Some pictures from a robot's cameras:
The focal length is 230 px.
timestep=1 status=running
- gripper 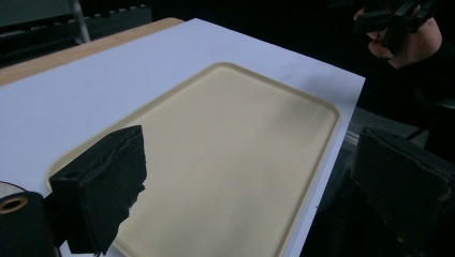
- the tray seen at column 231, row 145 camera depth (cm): 33.5
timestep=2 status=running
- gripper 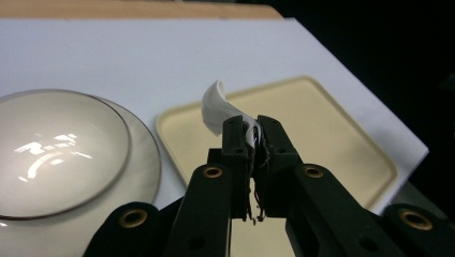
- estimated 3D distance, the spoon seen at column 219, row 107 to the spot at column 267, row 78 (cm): 33.6
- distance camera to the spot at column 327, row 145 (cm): 41.4
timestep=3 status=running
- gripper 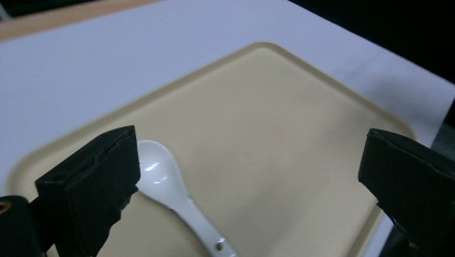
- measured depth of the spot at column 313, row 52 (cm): 40.1
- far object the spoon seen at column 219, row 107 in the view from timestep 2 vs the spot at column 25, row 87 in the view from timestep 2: spot at column 25, row 87 in the view from timestep 2
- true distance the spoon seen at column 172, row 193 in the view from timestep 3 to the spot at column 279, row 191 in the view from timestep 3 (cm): 10.5
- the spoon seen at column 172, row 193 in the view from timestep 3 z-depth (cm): 21.2
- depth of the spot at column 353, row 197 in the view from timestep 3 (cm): 23.8
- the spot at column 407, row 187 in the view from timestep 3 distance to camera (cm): 6.8
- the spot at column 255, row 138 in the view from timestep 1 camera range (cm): 34.9
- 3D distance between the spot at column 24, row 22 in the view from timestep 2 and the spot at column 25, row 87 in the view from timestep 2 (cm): 12.7
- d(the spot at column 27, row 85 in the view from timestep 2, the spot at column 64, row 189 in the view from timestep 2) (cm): 14.8
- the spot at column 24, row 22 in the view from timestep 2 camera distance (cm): 32.7
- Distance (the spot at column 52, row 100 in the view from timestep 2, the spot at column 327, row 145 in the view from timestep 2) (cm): 39.8
